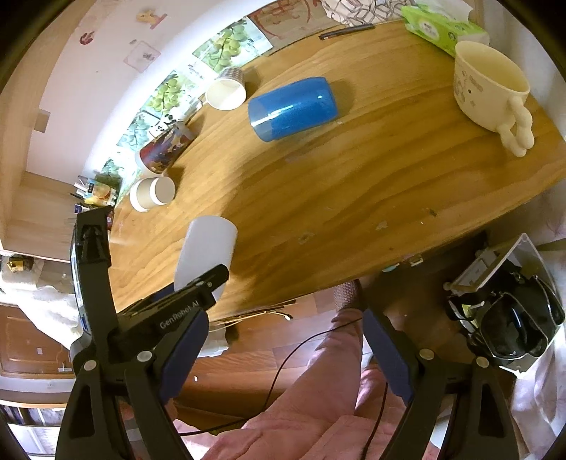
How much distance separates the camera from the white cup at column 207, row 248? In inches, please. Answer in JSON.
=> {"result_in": 8.5}
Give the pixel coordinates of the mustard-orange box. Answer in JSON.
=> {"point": null}
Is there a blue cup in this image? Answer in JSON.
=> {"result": true}
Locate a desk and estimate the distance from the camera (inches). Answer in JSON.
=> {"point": [371, 184], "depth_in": 8.1}
